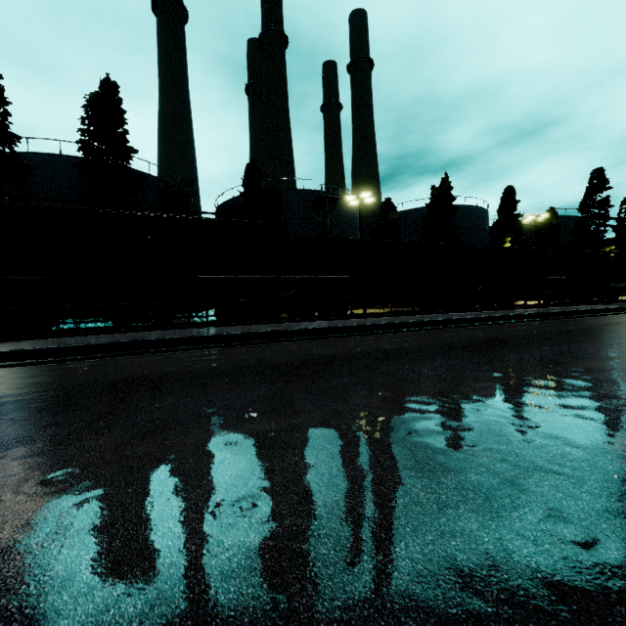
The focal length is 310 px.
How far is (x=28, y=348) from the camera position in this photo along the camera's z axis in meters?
6.13

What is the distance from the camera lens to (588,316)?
12.6m

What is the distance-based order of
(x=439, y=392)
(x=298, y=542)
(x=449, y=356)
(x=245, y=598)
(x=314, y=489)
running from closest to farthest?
(x=245, y=598), (x=298, y=542), (x=314, y=489), (x=439, y=392), (x=449, y=356)

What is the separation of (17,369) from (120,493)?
233 inches

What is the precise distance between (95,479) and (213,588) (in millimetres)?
967

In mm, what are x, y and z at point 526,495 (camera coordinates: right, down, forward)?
(818, 698, 1197)

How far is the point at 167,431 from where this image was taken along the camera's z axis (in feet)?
6.68

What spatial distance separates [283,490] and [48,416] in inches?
92.6

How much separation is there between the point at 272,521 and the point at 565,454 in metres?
1.41

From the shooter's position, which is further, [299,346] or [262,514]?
[299,346]

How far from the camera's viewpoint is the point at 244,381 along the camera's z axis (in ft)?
11.3

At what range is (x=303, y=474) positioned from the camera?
4.66 feet

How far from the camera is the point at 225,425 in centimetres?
210

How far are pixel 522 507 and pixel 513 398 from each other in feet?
4.90

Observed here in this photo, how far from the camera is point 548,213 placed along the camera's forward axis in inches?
1320

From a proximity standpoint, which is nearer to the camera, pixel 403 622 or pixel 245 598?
pixel 403 622

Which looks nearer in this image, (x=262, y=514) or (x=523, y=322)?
(x=262, y=514)

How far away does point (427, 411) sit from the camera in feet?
7.23

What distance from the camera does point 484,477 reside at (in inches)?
52.4

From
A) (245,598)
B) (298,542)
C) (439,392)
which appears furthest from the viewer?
(439,392)

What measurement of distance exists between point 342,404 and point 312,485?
3.76 feet

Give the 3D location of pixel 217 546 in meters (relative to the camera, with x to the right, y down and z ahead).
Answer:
(-0.31, 0.75, 1.01)

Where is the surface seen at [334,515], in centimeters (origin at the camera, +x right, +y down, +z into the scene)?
(8, 73, 113)
